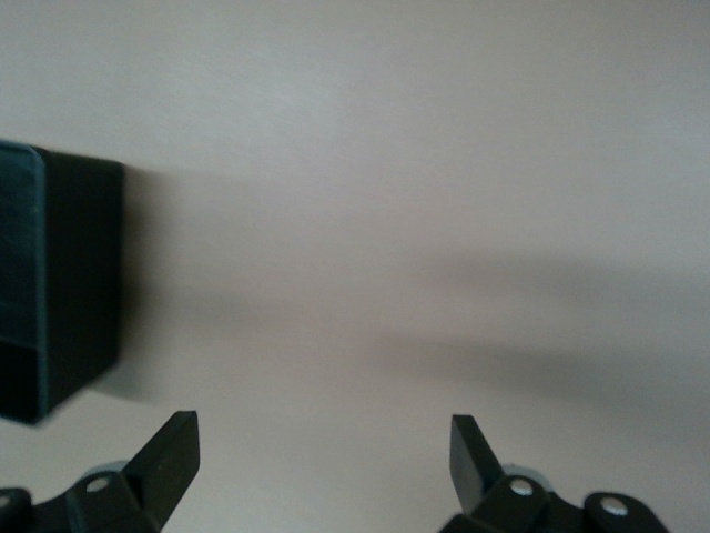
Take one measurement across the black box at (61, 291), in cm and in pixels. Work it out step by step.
Actual size ≈ 21.1 cm
Edge pixels: (61, 153), (61, 401)
Apparent size = 401 − 153 = 248 px
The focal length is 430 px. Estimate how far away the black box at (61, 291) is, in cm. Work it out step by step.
Distance from the camera = focal length × actual size ÷ apparent size = 430 × 21.1 ÷ 248 = 36.6 cm
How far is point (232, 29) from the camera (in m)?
0.368
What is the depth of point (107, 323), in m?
0.422
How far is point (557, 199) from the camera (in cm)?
34.7
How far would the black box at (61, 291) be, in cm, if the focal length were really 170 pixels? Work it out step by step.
Distance from the camera = focal length × actual size ÷ apparent size = 170 × 21.1 ÷ 248 = 14.5 cm
